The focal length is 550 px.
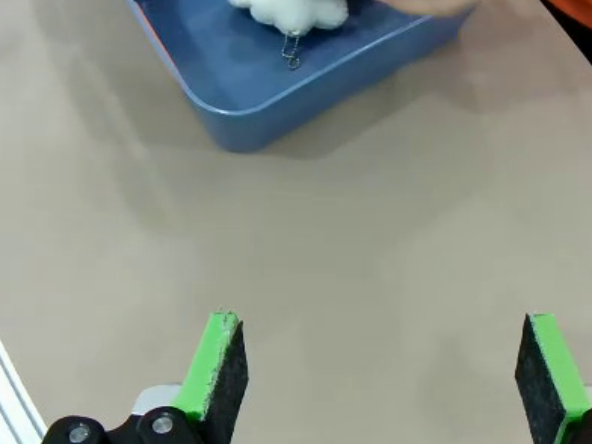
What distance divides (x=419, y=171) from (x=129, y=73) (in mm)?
265

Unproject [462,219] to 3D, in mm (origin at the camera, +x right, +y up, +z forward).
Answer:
(138, 1, 439)

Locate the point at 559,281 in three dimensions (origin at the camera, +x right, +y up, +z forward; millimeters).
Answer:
(224, -54, 430)

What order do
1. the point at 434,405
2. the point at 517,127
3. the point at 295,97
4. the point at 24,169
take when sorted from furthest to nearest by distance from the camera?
the point at 517,127
the point at 24,169
the point at 434,405
the point at 295,97

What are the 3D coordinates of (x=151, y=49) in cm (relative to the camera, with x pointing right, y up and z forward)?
(-13.1, 15.1, 46.0)

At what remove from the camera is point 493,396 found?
406 millimetres

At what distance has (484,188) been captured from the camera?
17.56 inches

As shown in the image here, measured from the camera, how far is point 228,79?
17.52 inches

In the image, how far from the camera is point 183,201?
1.415 feet

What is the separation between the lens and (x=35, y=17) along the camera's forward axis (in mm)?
464

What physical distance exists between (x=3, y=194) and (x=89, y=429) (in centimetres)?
39.6

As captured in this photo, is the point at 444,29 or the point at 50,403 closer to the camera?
the point at 50,403

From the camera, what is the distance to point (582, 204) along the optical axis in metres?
0.447

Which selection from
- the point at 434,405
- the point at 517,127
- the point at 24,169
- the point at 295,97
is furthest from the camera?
the point at 517,127

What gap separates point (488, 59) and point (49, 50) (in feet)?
1.351

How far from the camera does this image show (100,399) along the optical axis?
0.393 m

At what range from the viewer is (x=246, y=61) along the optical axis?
1.476 ft

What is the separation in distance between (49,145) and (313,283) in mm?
253

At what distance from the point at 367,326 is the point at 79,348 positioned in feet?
0.745

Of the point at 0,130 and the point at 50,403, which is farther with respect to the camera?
the point at 0,130

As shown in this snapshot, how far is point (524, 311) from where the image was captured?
0.423 metres

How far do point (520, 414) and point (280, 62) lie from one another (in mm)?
357
